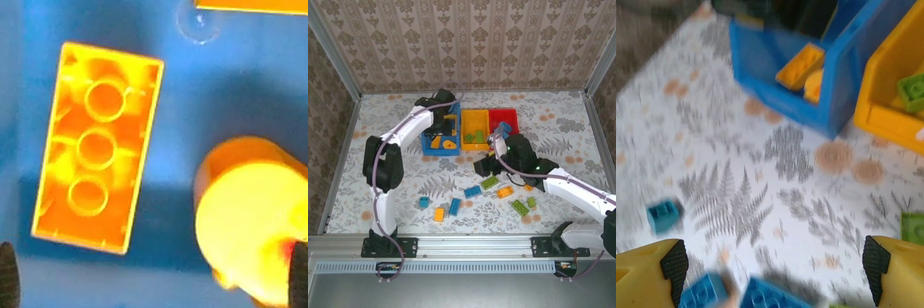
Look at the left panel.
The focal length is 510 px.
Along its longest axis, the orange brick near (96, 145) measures 6.5 centimeters.
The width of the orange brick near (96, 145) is 3.1 centimeters.
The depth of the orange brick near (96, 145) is 16.1 centimeters.
